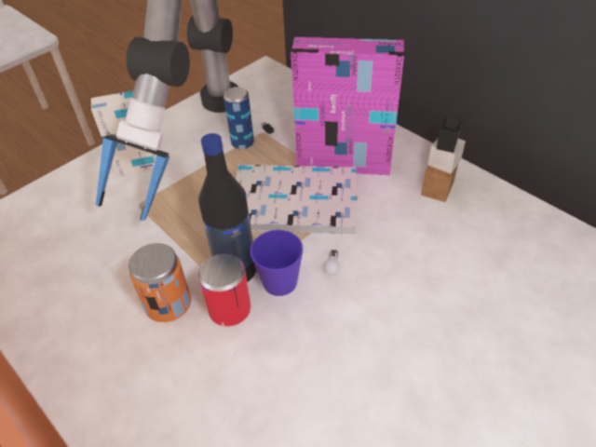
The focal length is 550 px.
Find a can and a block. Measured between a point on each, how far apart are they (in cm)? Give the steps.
Can: at (224, 290), depth ≈ 85.2 cm
Block: at (438, 183), depth ≈ 108.3 cm
Gap across the image ≈ 42.6 cm
Depth gap = 108.3 − 85.2 = 23.1 cm
Straight-line distance = √(gap across the image² + depth gap²) = √(42.6² + 23.1²) = 48.5 cm
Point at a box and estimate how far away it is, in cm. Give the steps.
Pixel: (345, 101)
Edges: (294, 104), (397, 107)
Size in the image = √((397 − 294)² + (107 − 104)²) = 103 px
Actual size ≈ 19.6 cm
Depth = focal length × actual size / size in the image = 550 × 19.6 / 103 = 104.7 cm
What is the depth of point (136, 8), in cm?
304.5
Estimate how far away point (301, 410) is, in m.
0.828
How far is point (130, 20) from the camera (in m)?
2.960
